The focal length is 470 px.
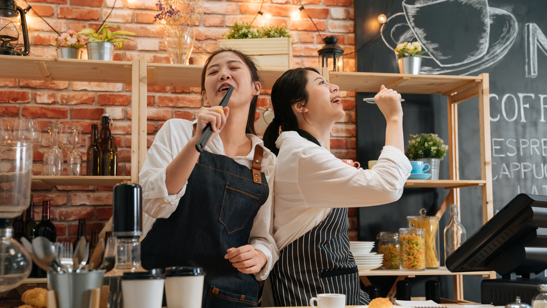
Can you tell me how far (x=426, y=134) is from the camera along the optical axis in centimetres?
241

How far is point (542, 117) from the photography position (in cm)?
275

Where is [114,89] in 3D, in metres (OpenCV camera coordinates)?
(-0.84, -0.34, 2.45)

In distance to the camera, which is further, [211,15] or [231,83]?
[211,15]

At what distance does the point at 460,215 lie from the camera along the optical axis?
2.60 meters

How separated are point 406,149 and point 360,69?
0.52 metres

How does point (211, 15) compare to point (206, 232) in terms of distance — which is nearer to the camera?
point (206, 232)

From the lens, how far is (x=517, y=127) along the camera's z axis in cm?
272

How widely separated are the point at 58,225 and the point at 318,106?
4.77 ft

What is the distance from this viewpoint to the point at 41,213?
2.29 metres

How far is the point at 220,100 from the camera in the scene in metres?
1.58

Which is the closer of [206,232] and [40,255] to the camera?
[40,255]

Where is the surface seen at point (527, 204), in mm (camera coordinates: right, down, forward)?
(560, 111, 1030)

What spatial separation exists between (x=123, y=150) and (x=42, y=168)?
0.39 metres

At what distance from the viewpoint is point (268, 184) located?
156 centimetres

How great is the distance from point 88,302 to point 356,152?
6.77 ft

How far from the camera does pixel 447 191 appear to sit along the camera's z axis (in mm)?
2619

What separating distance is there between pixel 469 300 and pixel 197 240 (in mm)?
1840

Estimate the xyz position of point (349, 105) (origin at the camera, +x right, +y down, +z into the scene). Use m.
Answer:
(0.43, -0.27, 2.64)

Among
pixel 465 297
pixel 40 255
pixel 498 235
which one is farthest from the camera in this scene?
pixel 465 297

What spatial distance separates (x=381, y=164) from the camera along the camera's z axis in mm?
1494

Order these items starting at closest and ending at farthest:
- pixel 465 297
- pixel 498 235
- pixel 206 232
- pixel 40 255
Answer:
pixel 40 255 → pixel 498 235 → pixel 206 232 → pixel 465 297

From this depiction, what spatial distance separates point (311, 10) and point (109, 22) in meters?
1.12
